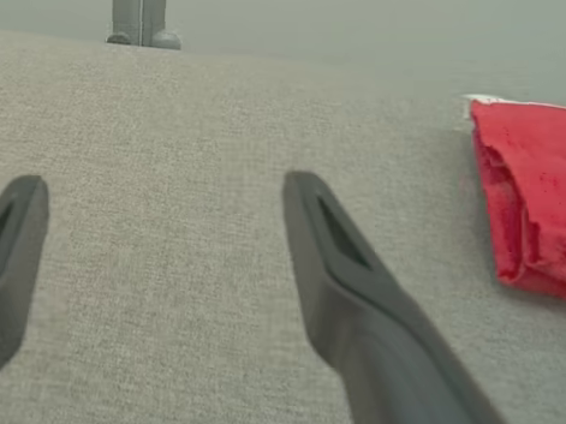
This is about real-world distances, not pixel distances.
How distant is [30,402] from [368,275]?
0.158m

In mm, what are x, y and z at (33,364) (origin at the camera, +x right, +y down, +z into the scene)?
(-90, 57, 208)

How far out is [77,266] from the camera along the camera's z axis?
24.4 centimetres

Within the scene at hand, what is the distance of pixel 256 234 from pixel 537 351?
11.8cm

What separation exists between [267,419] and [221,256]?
0.073m

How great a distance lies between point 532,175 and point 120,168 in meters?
0.187

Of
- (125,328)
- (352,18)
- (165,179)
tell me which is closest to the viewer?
(125,328)

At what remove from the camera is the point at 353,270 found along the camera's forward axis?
0.296ft

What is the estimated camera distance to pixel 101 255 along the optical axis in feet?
0.821

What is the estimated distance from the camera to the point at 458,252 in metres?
0.300

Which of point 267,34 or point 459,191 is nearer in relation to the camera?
point 459,191

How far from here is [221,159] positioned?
0.317m

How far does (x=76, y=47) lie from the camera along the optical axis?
0.393m

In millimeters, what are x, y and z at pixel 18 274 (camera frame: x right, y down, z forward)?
(-40, 10, 85)

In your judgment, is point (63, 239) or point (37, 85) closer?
point (63, 239)

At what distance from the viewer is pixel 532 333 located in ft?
0.895

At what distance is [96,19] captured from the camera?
0.660 metres

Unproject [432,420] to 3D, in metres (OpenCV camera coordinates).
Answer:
(0.015, 0.022, 0.072)

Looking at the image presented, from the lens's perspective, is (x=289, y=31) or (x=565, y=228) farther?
(x=289, y=31)

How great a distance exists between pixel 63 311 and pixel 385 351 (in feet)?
0.581

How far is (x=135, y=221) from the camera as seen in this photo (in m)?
0.268

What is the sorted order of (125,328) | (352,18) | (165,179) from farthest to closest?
1. (352,18)
2. (165,179)
3. (125,328)

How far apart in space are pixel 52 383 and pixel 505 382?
0.549 ft
